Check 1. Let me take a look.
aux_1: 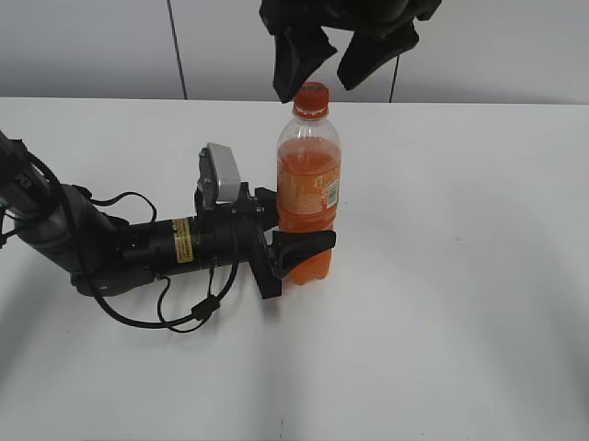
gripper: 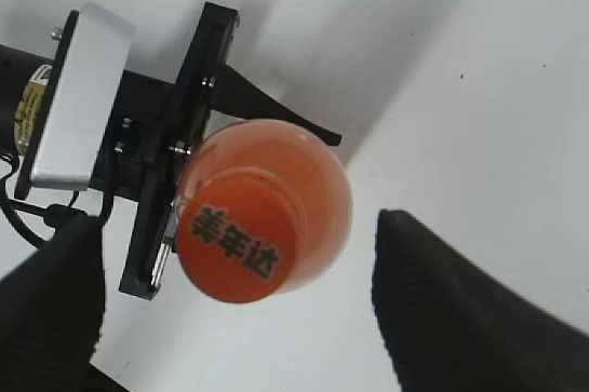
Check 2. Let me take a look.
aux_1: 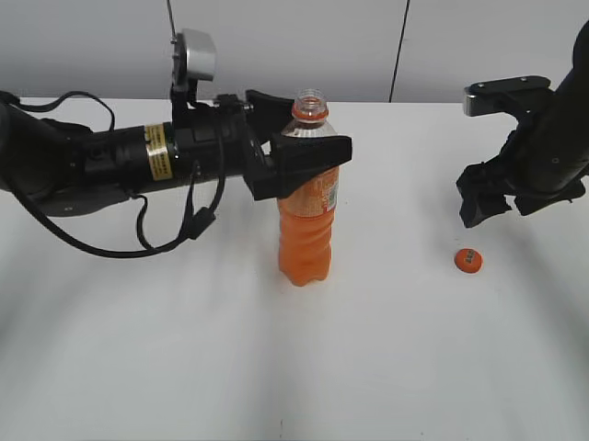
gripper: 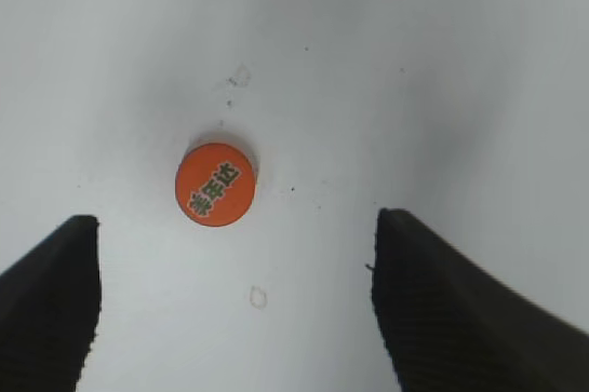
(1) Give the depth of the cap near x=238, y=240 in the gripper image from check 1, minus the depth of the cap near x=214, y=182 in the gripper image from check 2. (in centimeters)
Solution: -5.9
